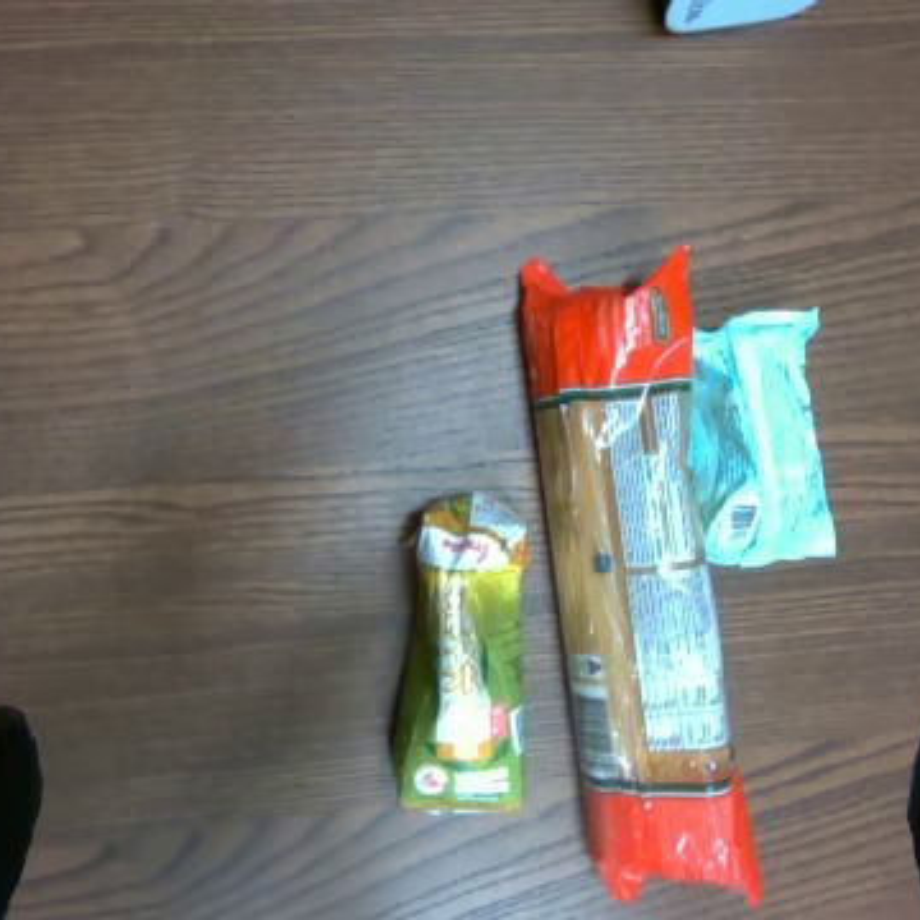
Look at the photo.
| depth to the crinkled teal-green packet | 39.6 cm |
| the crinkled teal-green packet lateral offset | right: 14.0 cm |
